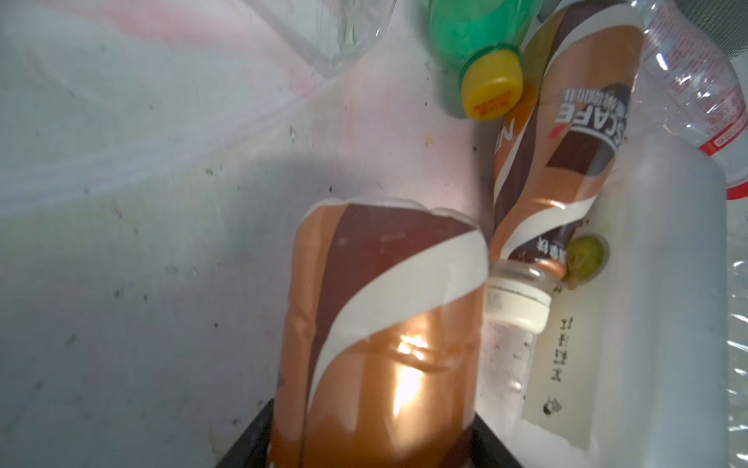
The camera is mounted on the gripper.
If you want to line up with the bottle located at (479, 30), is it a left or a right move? Right
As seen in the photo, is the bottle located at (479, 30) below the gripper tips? No
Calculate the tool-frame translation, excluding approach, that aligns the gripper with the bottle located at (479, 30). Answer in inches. 2.6 inches to the right; 5.0 inches up
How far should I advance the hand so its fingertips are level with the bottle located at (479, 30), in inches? 4.7 inches
